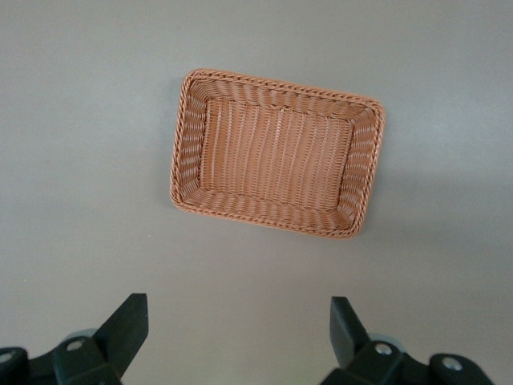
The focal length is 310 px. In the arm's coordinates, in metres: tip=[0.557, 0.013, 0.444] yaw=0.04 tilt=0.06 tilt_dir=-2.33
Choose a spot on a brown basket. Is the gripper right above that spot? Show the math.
Brown basket: at (273, 152)
Where the gripper would land: (264, 197)
Offset right in the image ≈ 0.019 m
Offset up in the image ≈ 0.085 m
Image right, in the arm's axes = (cos(yaw), sin(yaw)) = (cos(0.04), sin(0.04)) = (0.999, 0.040)
Image up, in the arm's axes = (-sin(yaw), cos(yaw)) = (-0.040, 0.999)
Move = offset right × image right + offset up × image up = 0.019 × (0.999, 0.040) + 0.085 × (-0.040, 0.999) = (0.016, 0.086) m
New position = tip + move = (0.557, 0.013) + (0.016, 0.086) = (0.573, 0.099) m
Length of the move = √(0.016² + 0.086²) = 0.087 m
Lined up (within 0.02 m)? 0.087 ≥ 0.02, so no
